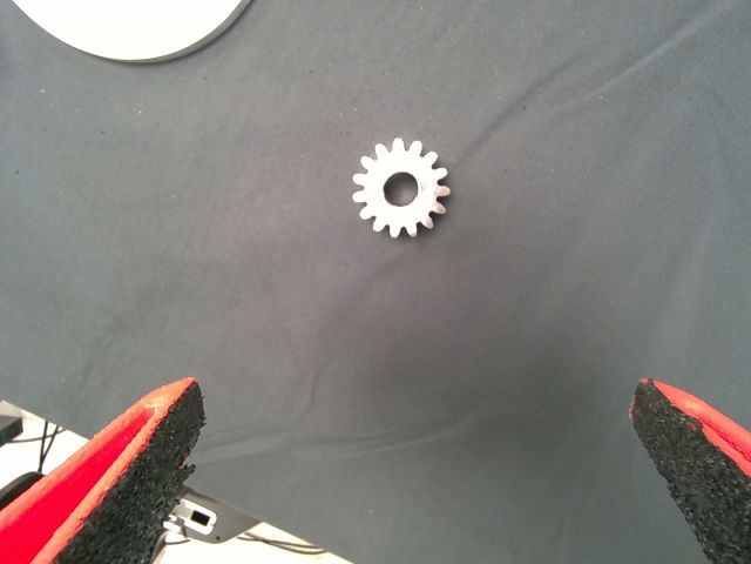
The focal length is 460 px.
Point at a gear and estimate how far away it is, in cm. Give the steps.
Location: (394, 161)
Edges: (383, 144), (417, 227)
Apparent span = sqrt((417 - 383)**2 + (227 - 144)**2) = 90 px
Actual span ~ 3.7 cm
Depth = focal length * actual span / apparent span = 460 * 3.7 / 90 = 18.9 cm
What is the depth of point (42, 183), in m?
0.223
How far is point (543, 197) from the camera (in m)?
0.213
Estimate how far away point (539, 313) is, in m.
0.226
